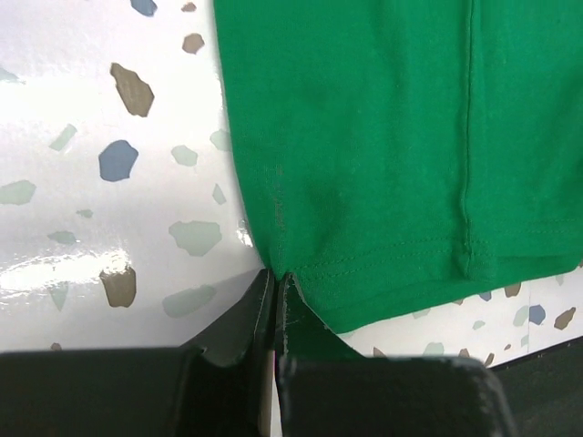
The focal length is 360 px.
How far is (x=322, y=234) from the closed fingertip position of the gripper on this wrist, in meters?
0.03

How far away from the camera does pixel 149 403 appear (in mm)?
31

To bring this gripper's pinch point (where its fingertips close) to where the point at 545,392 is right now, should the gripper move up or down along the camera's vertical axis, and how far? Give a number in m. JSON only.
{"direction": "down", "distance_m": 0.082}

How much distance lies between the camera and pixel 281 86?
0.470ft

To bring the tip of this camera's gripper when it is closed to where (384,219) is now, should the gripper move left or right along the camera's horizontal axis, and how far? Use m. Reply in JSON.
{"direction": "right", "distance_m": 0.049}

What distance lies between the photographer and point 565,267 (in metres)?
0.20

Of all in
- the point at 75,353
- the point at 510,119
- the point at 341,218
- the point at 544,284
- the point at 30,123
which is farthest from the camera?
the point at 544,284

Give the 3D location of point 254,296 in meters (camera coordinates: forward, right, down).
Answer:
(0.112, -0.013, 0.024)

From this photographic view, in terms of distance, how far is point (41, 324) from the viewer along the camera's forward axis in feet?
0.41

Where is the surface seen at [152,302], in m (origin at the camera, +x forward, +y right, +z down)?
(0.137, -0.056, 0.031)

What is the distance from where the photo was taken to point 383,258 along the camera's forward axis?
16.4 centimetres

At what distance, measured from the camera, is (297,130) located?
0.484ft

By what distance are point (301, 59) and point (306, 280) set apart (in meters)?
0.09

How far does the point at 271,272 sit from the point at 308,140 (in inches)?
2.24

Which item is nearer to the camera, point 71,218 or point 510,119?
point 71,218

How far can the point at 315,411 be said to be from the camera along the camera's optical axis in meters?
0.03

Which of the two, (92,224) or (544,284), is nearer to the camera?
(92,224)

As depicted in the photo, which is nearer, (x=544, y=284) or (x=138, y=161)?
(x=138, y=161)

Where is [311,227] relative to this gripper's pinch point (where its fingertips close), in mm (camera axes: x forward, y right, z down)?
(6, 14, -22)

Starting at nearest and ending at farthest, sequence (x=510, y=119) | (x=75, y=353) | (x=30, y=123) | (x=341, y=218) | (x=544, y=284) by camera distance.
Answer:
(x=75, y=353) < (x=30, y=123) < (x=341, y=218) < (x=510, y=119) < (x=544, y=284)

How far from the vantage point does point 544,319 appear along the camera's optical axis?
0.698 feet

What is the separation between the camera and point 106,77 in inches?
4.80

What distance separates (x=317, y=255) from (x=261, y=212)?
0.103ft

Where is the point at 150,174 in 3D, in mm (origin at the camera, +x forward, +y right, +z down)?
(131, -54, -17)

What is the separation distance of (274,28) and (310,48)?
16mm

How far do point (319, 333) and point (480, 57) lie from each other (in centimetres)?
15.9

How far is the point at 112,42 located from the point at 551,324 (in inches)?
10.63
